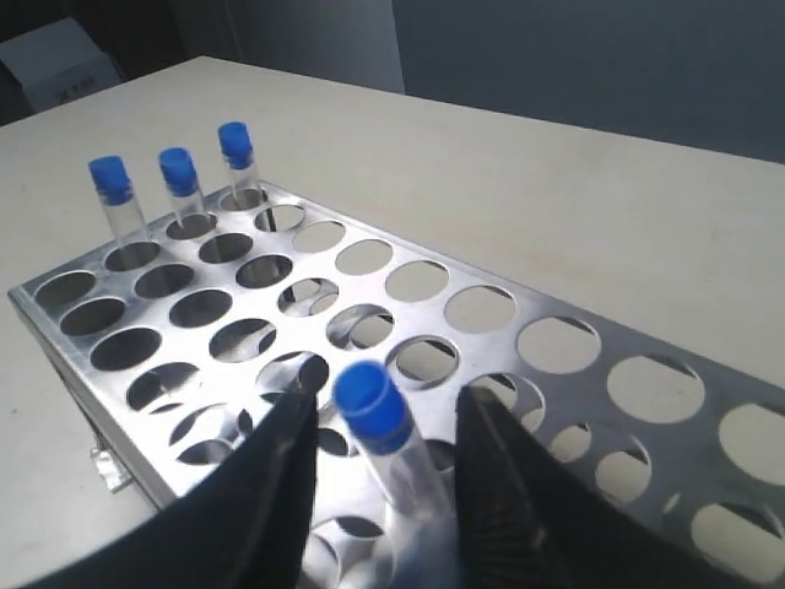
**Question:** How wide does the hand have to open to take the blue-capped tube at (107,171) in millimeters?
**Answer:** 12

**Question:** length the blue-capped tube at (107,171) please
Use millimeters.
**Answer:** 35

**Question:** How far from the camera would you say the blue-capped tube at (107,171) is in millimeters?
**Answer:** 221

